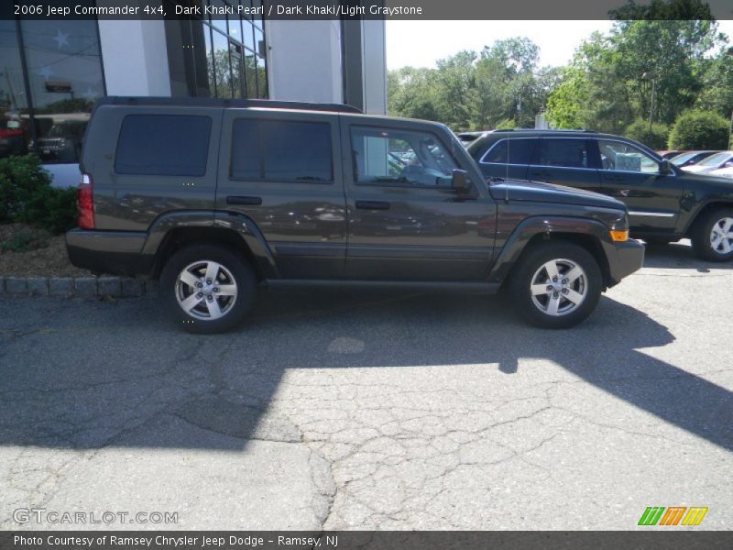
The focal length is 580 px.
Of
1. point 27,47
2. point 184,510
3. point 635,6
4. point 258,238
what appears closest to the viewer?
point 184,510

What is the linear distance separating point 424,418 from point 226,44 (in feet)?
37.3

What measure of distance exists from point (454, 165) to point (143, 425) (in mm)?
3270

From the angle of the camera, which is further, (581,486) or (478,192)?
(478,192)

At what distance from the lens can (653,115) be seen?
47.8m

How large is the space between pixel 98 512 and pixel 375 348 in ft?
8.35

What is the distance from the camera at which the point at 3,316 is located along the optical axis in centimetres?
553

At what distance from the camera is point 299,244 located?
16.5 feet

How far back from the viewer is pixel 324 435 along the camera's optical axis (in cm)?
346

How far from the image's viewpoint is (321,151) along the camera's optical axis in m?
5.02

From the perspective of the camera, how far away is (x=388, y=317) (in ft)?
18.5

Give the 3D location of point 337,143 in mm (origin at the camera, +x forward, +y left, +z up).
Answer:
(5027, 251, 1141)

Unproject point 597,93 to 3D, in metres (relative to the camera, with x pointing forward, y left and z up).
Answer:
(50.00, -19.97, 15.70)

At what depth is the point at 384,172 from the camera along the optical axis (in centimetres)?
508

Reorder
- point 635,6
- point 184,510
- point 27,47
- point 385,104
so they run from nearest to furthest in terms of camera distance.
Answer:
point 184,510, point 27,47, point 385,104, point 635,6

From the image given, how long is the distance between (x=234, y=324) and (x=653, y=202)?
6458 mm

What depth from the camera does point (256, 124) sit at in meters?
4.98

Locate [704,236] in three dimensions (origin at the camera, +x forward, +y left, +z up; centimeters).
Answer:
(848, -494, 57)

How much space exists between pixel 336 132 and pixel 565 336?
2.71m

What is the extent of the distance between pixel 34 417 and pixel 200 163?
2347 millimetres

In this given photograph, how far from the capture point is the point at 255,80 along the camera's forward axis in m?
15.0

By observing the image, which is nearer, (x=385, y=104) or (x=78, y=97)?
(x=78, y=97)
